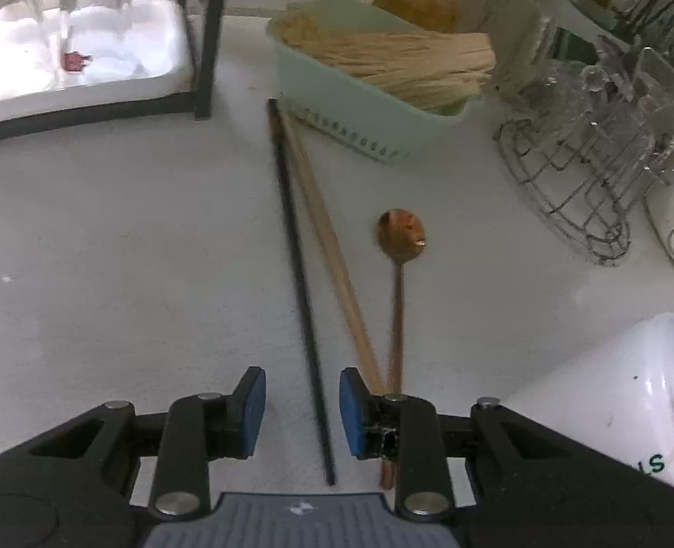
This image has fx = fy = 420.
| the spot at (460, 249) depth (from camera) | 266 millimetres. |
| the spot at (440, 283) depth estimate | 246 millimetres. |
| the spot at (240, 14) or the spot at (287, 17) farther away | The spot at (240, 14). |
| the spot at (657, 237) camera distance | 397 millimetres. |
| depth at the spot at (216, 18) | 199 millimetres. |
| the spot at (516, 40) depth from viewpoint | 337 millimetres. |
